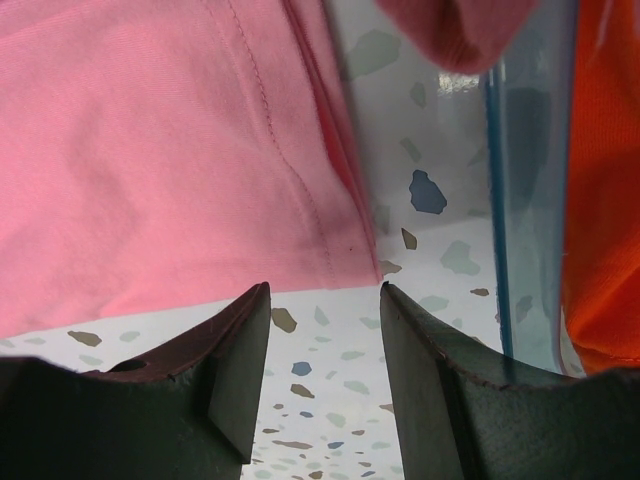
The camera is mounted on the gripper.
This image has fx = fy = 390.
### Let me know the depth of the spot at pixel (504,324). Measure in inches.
7.7 in

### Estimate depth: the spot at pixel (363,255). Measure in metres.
0.168 m

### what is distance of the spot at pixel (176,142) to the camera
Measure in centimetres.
14.6 cm

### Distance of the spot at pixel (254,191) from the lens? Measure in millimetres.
155 mm

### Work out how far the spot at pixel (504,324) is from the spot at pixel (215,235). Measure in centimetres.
14.6 cm

